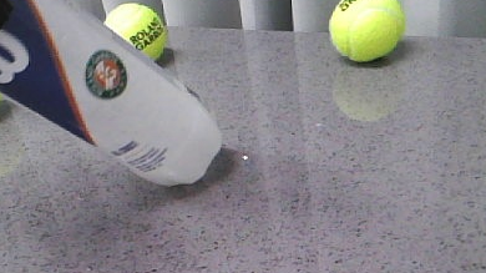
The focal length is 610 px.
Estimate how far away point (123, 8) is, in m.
0.66
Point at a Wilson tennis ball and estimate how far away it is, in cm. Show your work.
Location: (136, 21)
Opposite edges: (116, 7), (165, 44)
Size in pixels = sqrt((165 - 116)**2 + (44 - 7)**2) = 61 px
Physical size ~ 6.4 cm
Depth = focal length * physical size / size in pixels = 610 * 6.4 / 61 = 64.0 cm
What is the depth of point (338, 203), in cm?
40.5
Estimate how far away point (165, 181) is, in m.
0.44
